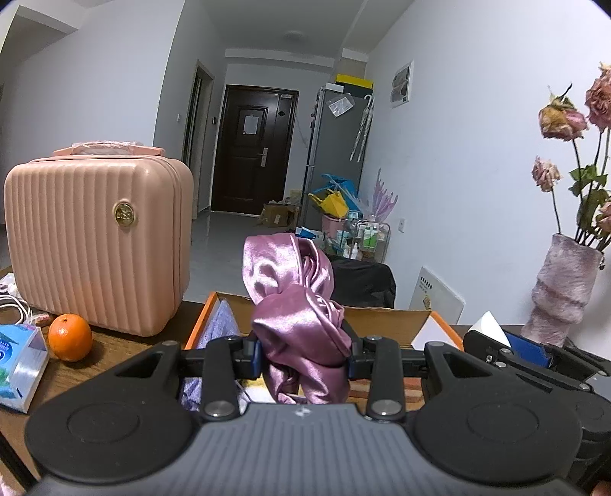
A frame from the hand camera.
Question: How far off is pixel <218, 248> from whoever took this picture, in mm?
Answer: 2951 mm

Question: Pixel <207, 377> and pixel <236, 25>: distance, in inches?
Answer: 158.5 in

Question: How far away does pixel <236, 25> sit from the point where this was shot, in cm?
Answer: 268.1 cm

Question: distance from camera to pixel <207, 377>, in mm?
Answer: 74 mm

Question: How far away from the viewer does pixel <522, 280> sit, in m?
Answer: 0.714 m

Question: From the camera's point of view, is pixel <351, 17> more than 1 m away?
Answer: yep

